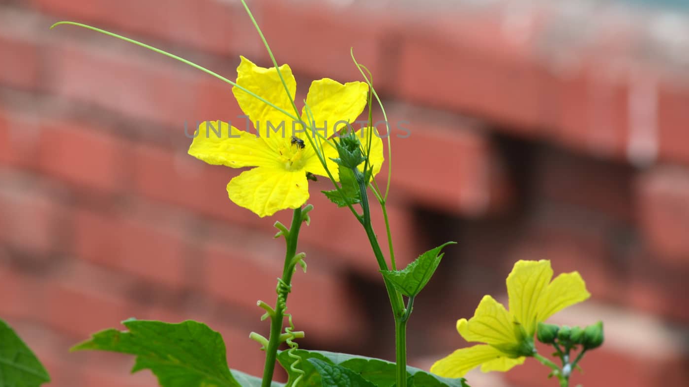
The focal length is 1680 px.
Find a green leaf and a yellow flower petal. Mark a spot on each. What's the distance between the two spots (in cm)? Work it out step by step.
Green leaf: at (415, 272), depth ~ 67.1 cm
Yellow flower petal: at (271, 94), depth ~ 72.5 cm
Gap in the image plane ~ 9.3 cm
Depth gap = 72.5 - 67.1 = 5.4 cm
Distance = sqrt(gap in the image plane**2 + depth gap**2) = sqrt(9.3**2 + 5.4**2) = 10.8 cm
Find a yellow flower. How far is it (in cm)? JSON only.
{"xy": [278, 138], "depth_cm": 72.0}
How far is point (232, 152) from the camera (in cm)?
71.2
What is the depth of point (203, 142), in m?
0.709
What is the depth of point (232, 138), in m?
0.713
